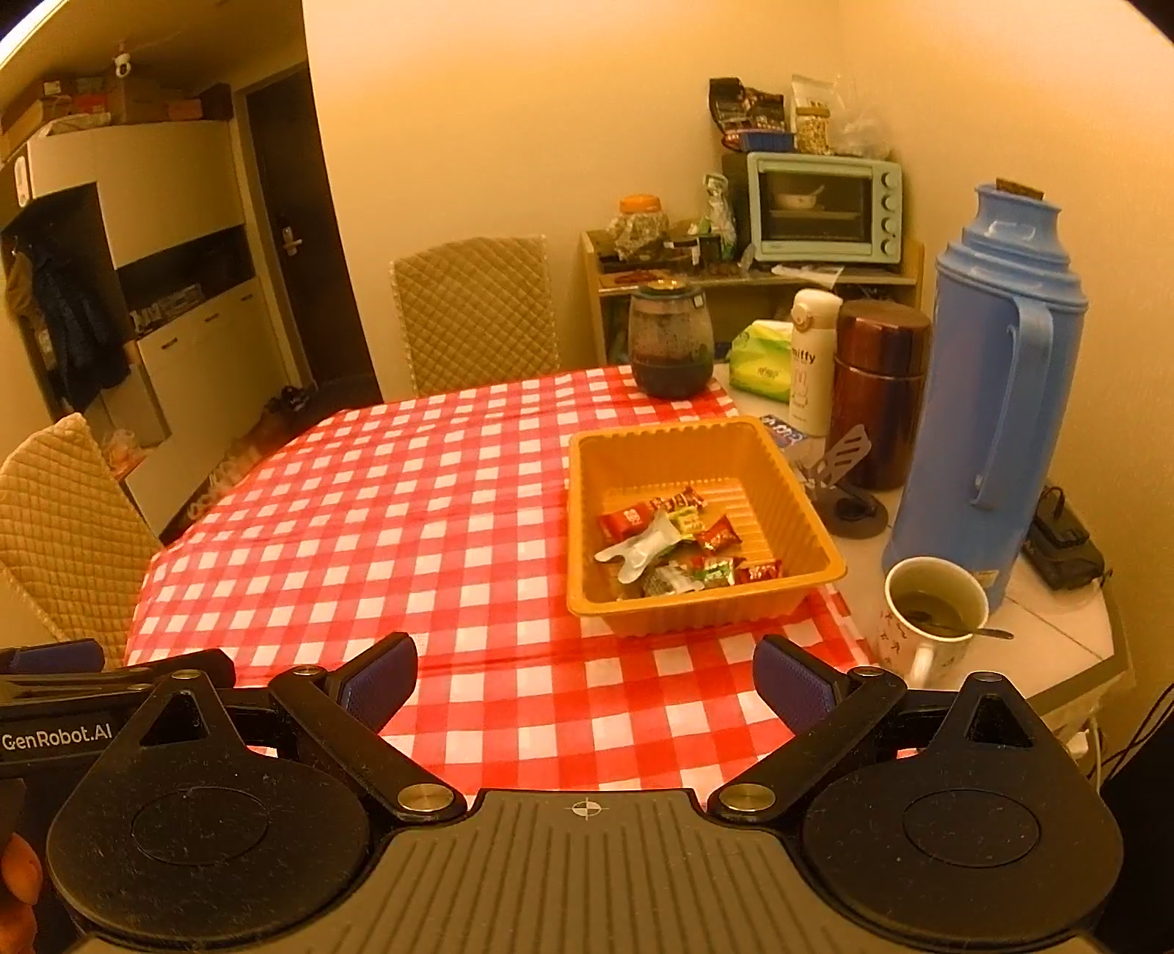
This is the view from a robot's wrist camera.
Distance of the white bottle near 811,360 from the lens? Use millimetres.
Approximately 617 millimetres.
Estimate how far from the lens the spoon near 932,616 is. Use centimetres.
Approximately 37.1 centimetres.
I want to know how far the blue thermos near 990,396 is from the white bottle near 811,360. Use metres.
Approximately 0.339 metres.
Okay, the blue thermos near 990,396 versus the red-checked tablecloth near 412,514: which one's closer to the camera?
The blue thermos.
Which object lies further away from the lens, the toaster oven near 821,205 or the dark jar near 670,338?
The toaster oven.
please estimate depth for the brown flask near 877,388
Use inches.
Approximately 19.8 inches.
